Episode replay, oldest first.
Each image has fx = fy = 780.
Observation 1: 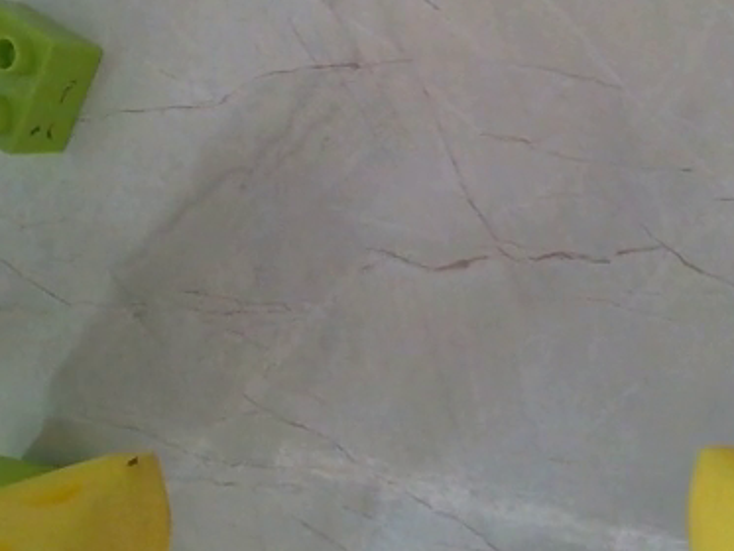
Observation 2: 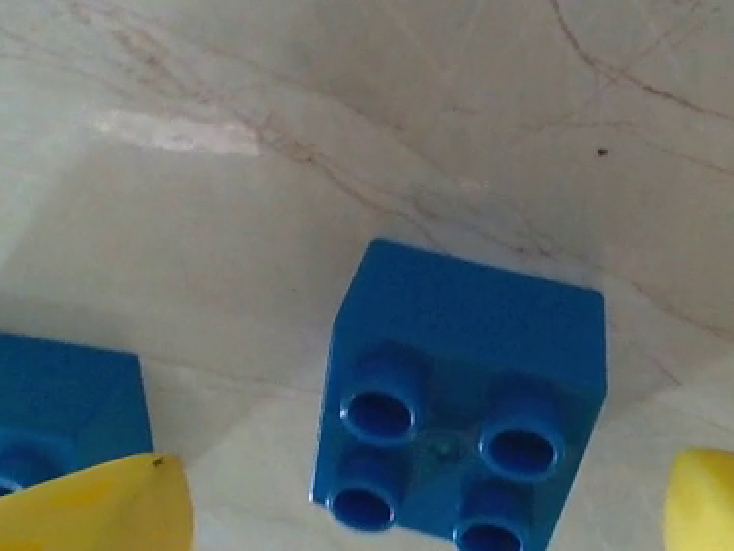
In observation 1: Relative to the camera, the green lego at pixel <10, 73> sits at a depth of 18.7 centimeters.
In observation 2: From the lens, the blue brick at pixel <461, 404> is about 8.9 centimeters away.
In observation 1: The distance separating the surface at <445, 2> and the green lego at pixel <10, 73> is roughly 10.6 centimeters.
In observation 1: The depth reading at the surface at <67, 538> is 7.4 centimeters.
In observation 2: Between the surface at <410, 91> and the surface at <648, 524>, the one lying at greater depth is the surface at <648, 524>.
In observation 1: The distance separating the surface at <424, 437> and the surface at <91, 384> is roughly 9.5 centimeters.
